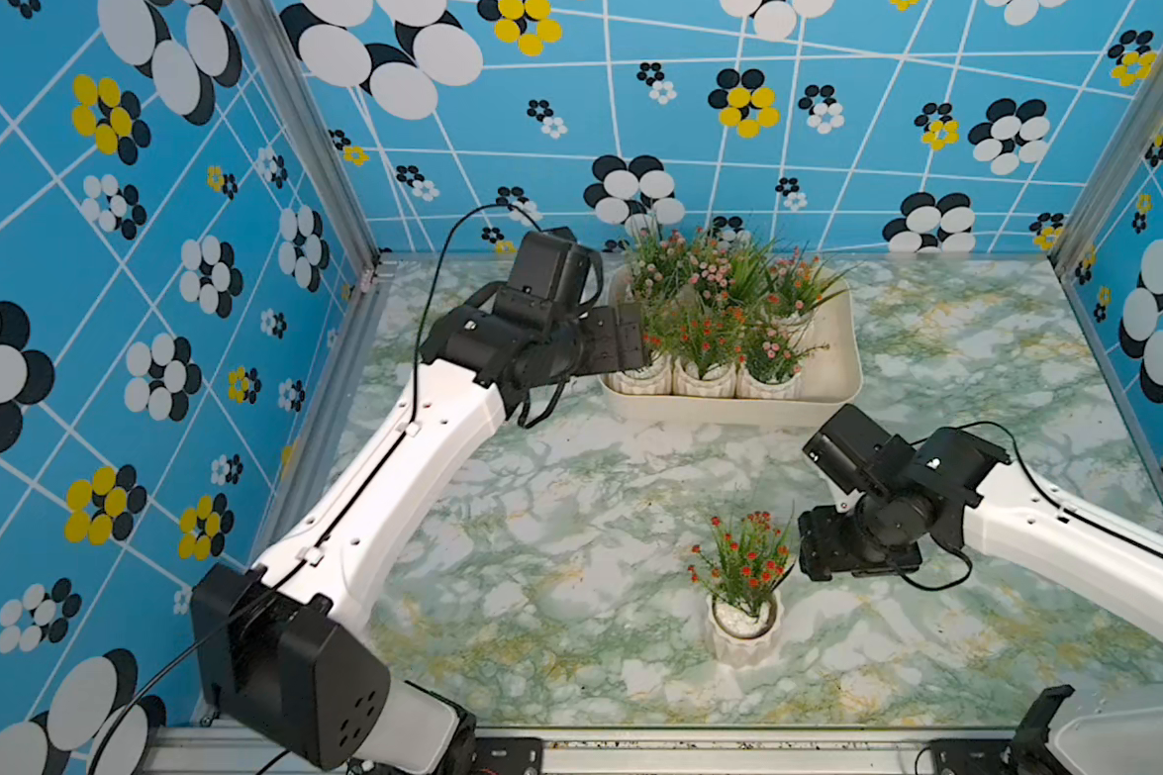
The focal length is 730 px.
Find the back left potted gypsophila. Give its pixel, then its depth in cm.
(663, 268), 102.8 cm
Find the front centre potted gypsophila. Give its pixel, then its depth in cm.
(742, 569), 73.8 cm
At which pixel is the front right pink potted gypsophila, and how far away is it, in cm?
(733, 276), 99.8 cm
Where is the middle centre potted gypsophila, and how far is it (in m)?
(772, 346), 0.932 m
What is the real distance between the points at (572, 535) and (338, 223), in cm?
64.4
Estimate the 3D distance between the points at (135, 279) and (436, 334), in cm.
41.4
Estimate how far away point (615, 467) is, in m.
0.98
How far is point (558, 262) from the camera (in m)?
0.59
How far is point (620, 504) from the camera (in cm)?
95.4
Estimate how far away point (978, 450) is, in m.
0.57
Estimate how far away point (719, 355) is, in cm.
94.5
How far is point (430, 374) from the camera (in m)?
0.52
